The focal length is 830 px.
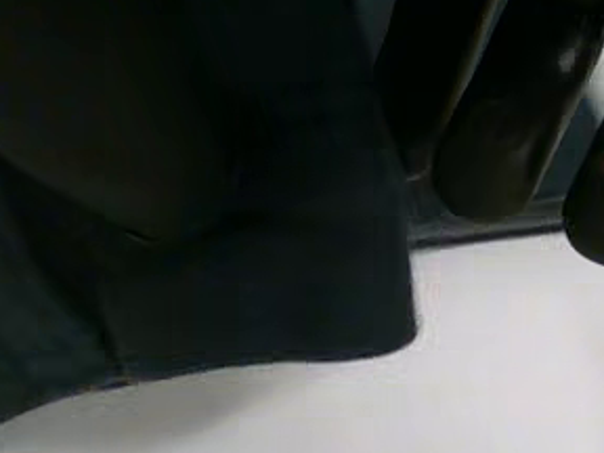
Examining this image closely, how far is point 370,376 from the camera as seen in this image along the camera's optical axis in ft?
0.825

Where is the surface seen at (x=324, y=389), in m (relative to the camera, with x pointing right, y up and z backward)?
(0.007, -0.047, -0.239)

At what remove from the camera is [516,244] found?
0.317 meters

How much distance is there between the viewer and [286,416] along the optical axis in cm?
22.8

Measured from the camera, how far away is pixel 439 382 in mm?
269

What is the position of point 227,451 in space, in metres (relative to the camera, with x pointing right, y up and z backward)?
(-0.019, -0.058, -0.214)

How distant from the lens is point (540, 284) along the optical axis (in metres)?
0.319

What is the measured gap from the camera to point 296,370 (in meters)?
0.235

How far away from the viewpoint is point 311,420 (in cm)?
23.3

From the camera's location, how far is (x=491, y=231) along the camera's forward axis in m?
0.309

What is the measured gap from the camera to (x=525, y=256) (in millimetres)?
318
